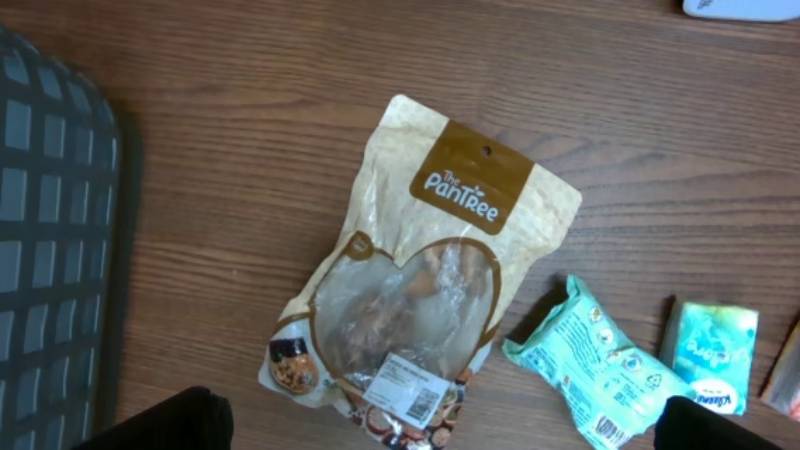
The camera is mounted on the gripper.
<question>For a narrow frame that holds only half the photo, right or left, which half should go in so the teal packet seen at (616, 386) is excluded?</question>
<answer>left</answer>
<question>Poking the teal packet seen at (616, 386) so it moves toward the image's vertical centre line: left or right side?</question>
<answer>right</answer>
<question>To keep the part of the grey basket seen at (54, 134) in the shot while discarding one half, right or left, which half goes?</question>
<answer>right</answer>
